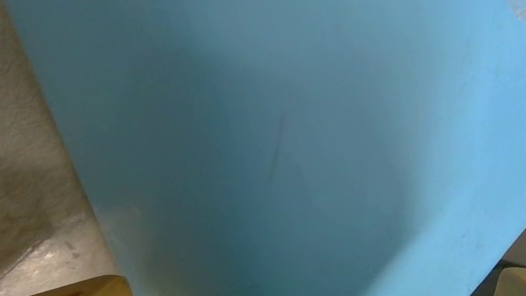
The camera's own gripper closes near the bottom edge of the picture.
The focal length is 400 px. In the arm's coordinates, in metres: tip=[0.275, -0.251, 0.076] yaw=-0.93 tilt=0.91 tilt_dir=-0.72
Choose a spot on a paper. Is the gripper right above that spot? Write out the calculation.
Paper: pixel (292, 106)
Where the gripper would land: (310, 288)
Error right in the image ~ -0.010 m
Error up in the image ~ 0.046 m
Image right, in the arm's axes = (cos(yaw), sin(yaw)) = (cos(-0.93), sin(-0.93)) = (0.598, -0.802)
Image up, in the arm's axes = (-sin(yaw), cos(yaw)) = (0.802, 0.598)
Move = error right * image right + error up * image up = -0.010 * (0.598, -0.802) + 0.046 * (0.802, 0.598) = (0.031, 0.036) m
Goal = tip + move = (0.275, -0.251) + (0.031, 0.036) = (0.306, -0.215) m
Distance to move = sqrt(0.031**2 + 0.036**2) = 0.048 m
Lined up (within 0.02 m)? 0.048 >= 0.02, so no
